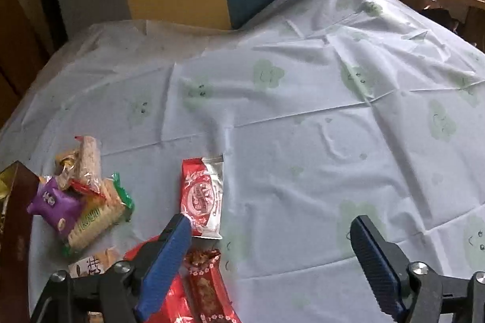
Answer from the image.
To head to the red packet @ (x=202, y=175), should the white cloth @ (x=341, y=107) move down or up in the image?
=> Down
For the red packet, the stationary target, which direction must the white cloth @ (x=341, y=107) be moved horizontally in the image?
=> Left
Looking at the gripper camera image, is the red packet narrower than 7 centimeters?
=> Yes
